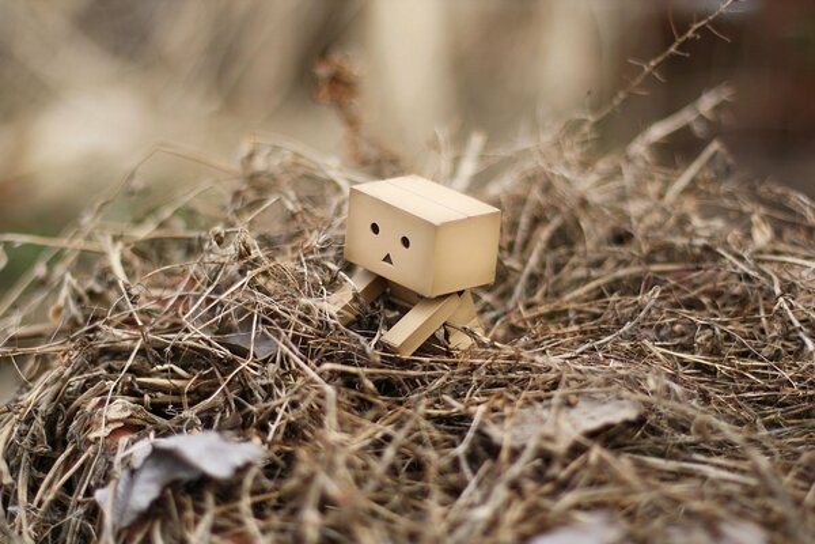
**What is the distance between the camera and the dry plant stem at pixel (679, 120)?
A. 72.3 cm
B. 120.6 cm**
A

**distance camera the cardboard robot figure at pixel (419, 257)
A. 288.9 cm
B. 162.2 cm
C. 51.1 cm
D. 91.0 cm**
C

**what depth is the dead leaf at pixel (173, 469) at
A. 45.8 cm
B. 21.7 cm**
A

